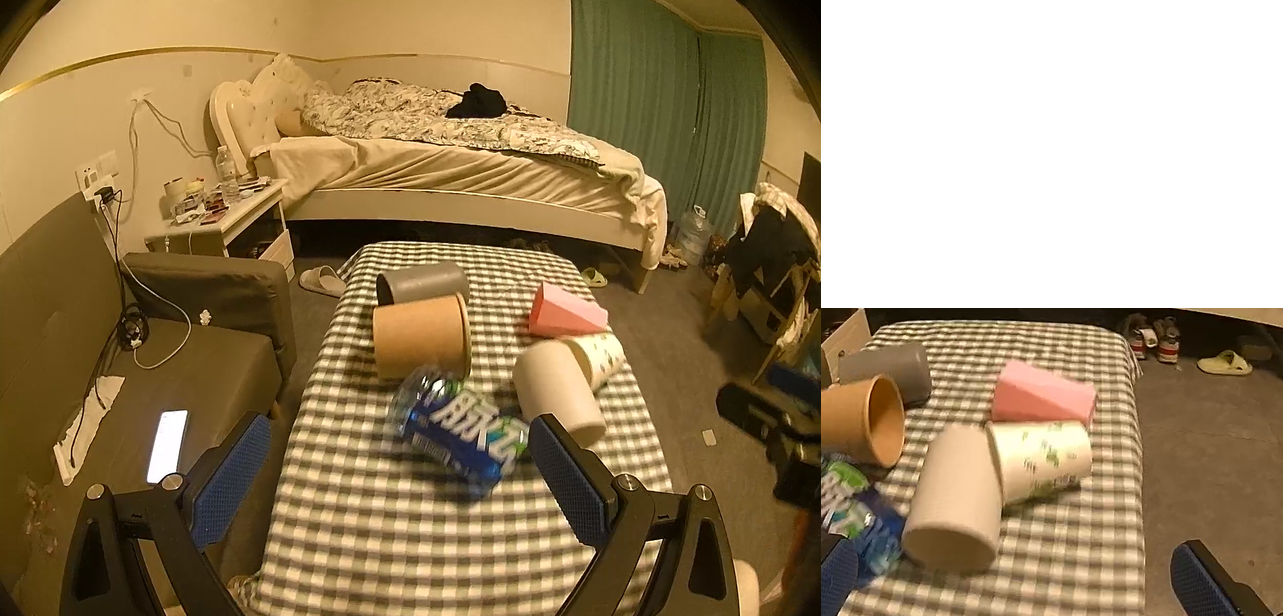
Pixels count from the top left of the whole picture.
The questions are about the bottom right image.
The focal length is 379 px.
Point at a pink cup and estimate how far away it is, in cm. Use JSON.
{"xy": [1045, 397], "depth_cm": 36.2}
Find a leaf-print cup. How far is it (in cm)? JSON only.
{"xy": [1039, 456], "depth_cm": 30.0}
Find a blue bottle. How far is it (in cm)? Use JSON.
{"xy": [848, 508], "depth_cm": 25.3}
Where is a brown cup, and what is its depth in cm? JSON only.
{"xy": [853, 427], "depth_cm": 31.7}
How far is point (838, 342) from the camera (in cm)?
123.5
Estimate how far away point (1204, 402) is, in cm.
121.2
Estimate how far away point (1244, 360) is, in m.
1.32
